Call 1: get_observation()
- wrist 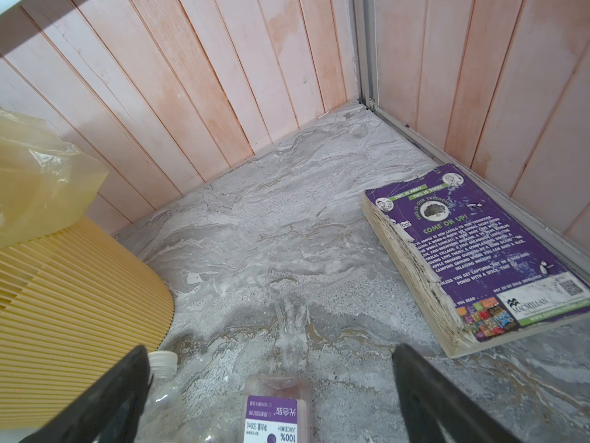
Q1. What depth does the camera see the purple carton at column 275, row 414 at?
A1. 23.5 centimeters

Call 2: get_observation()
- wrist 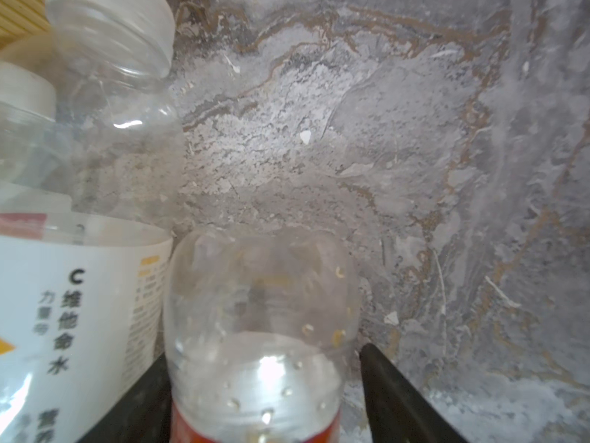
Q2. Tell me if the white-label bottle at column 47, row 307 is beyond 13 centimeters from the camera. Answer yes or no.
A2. no

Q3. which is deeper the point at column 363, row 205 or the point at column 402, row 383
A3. the point at column 363, row 205

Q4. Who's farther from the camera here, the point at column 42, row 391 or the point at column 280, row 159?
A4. the point at column 280, row 159

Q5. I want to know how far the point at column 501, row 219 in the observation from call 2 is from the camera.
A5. 11.3 centimeters

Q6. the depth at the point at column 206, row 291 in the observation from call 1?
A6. 38.3 centimeters

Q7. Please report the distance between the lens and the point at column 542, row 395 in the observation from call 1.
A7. 23.1 centimeters

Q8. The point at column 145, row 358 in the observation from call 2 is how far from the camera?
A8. 9.2 centimeters

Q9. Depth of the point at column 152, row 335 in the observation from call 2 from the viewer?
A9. 9.4 centimeters

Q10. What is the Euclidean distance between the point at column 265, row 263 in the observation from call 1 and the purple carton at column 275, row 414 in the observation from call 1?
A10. 18.5 centimeters

